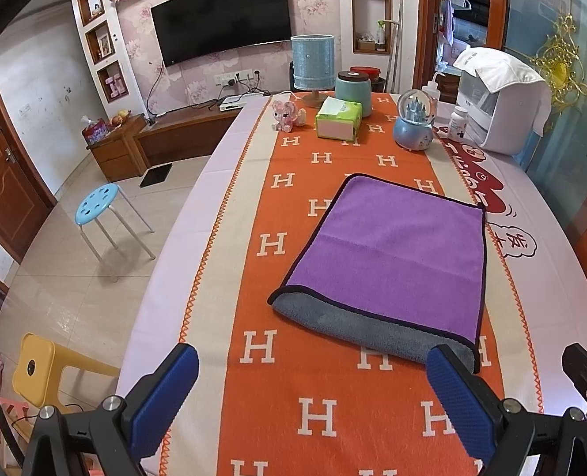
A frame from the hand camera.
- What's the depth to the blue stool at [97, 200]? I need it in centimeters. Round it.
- Somewhere near 120 centimeters.
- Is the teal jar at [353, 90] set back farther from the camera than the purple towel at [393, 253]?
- Yep
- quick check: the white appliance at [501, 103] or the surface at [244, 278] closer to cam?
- Closer: the surface at [244, 278]
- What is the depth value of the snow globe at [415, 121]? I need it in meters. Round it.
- Close to 0.57 meters.
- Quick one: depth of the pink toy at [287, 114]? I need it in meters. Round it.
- Estimated at 0.70 meters.
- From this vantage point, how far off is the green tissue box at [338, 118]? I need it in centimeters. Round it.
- Roughly 63 centimeters from the viewpoint.
